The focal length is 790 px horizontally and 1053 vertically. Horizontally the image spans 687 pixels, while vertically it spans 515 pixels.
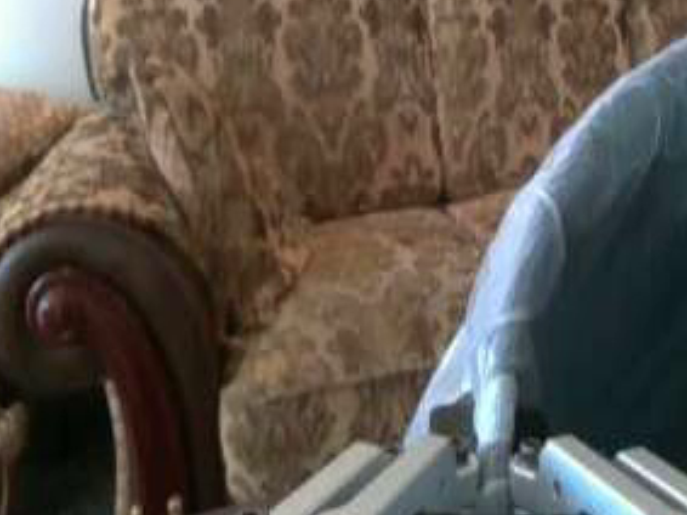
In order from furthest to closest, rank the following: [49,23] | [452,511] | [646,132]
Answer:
[49,23] → [646,132] → [452,511]

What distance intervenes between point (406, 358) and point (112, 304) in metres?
0.45

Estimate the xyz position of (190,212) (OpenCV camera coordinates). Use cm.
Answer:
(-25.4, -6.1, 137.8)

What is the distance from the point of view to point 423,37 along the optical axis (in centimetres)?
185.2

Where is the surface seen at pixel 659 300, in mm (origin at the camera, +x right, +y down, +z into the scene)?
(98, 10, 236)

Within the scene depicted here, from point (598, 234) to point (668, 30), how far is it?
5.963 ft

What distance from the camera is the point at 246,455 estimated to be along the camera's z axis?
128.4 centimetres

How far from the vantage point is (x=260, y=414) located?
50.25 inches

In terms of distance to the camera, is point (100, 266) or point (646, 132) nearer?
point (646, 132)

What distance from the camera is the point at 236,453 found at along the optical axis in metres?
1.29

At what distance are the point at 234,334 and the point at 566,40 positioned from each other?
1020 millimetres

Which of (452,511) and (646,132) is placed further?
(646,132)

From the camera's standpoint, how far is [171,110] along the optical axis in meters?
1.35

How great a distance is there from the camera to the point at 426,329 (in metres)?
1.31

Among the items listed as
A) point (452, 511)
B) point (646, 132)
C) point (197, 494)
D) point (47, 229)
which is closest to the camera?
point (452, 511)

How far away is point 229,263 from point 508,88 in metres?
0.82

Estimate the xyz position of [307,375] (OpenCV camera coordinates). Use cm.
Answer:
(-5.4, 13.6, 128.1)

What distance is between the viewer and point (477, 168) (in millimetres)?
1868

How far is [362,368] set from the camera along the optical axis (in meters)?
1.28

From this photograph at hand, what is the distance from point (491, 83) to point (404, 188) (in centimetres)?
28.8

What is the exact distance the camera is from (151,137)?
138.8 centimetres

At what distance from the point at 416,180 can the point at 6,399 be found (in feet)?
3.06
